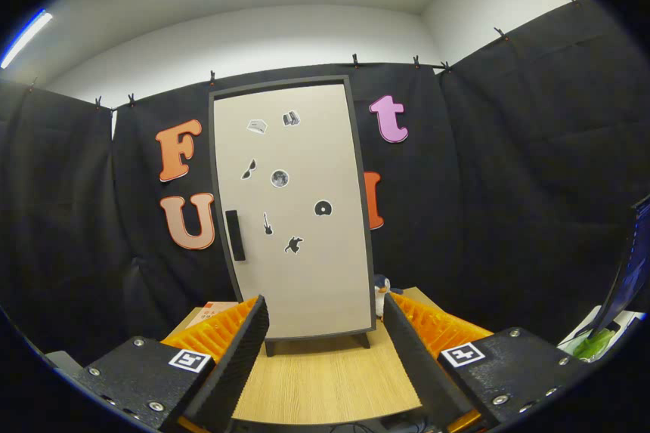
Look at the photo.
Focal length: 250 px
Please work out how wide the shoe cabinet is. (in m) 0.350 metres
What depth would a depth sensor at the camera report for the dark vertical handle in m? 0.570 metres
